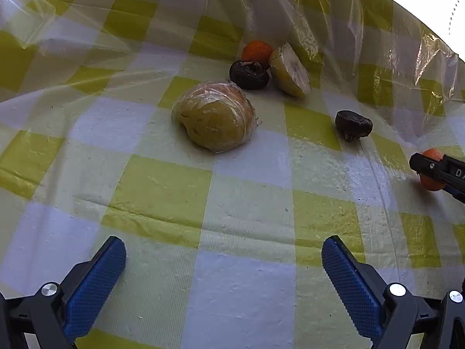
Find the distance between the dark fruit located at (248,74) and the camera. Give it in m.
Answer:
0.225 meters.
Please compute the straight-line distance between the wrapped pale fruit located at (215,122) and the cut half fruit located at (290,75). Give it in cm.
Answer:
11.2 centimeters.
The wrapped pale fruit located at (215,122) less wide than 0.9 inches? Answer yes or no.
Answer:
No.
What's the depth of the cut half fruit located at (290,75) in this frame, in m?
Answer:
0.219 meters.
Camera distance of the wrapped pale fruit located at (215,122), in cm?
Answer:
16.0 centimeters.
